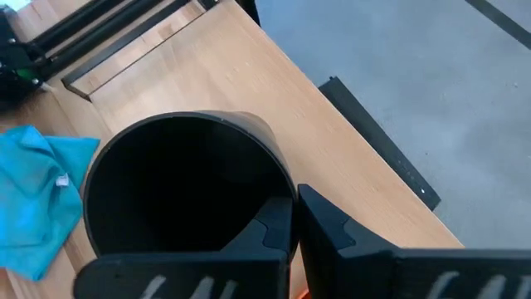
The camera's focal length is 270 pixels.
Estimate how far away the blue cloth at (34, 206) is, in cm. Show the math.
Physical span ≈ 21.1 cm
Opposite edges: (21, 275), (49, 137)
Span in pixels = √((49 − 21)² + (275 − 137)²) = 141 px
Depth = focal length × physical span ÷ span in pixels = 270 × 21.1 ÷ 141 = 40.4 cm
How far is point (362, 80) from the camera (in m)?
1.33
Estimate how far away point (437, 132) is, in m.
1.23
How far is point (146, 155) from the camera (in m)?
0.12
